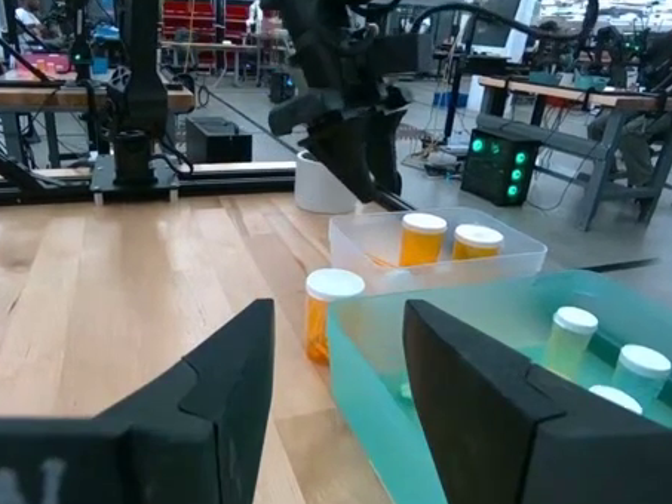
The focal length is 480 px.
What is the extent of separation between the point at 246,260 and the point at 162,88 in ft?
0.941

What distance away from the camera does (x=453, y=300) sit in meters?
0.411

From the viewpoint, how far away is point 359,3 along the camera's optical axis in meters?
0.405

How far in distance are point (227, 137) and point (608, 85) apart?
2.585m

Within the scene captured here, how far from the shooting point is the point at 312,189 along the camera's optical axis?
0.720 m

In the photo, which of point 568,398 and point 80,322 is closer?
point 568,398

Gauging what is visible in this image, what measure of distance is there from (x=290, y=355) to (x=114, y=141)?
46.3 centimetres

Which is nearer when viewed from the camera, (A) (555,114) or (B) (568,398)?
(B) (568,398)

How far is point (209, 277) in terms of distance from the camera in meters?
0.523

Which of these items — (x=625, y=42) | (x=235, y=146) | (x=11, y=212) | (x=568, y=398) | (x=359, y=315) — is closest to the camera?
(x=568, y=398)

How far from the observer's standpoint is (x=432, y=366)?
90 millimetres

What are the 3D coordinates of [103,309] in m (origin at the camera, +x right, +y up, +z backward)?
(-0.225, -0.055, -0.441)

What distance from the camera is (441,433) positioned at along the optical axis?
88 millimetres

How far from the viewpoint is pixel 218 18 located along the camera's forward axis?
15.183 feet

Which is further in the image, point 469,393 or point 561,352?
point 561,352

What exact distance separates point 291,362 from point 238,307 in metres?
0.098

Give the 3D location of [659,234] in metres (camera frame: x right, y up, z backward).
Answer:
(2.085, 0.112, -3.269)

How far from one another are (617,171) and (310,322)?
376.3 centimetres

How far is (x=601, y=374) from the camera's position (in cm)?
42.2

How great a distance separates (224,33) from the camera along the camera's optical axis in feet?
15.466

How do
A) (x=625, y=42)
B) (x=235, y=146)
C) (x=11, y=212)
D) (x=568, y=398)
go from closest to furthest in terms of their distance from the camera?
1. (x=568, y=398)
2. (x=11, y=212)
3. (x=235, y=146)
4. (x=625, y=42)

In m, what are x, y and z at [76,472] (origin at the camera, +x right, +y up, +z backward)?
(-0.018, -0.016, -0.032)

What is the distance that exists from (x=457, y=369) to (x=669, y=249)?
3.561 meters
